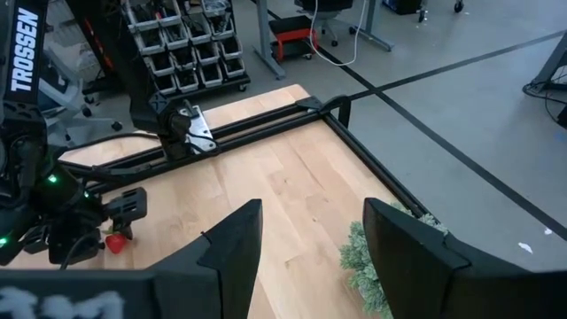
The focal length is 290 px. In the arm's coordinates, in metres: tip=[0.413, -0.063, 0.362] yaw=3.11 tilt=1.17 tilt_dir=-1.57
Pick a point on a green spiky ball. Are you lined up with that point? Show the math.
Green spiky ball: at (359, 255)
Going straight down, the gripper lands: below the picture
Offset right in the picture ≈ 0.068 m
Offset up in the picture ≈ 0.123 m
Picture right, in the arm's axes = (cos(yaw), sin(yaw)) = (cos(3.11), sin(3.11)) = (-1.000, 0.032)
Picture up, in the arm's axes = (-sin(yaw), cos(yaw)) = (-0.032, -1.000)
Move = offset right × picture right + offset up × picture up = 0.068 × (-1.000, 0.032) + 0.123 × (-0.032, -1.000) = (-0.072, -0.121) m
New position = tip + move = (0.413, -0.063) + (-0.072, -0.121) = (0.341, -0.184) m
Distance to move = √((-0.072)² + (-0.121)²) = 0.141 m
Lined up (within 0.02 m)? 0.141 ≥ 0.02, so no
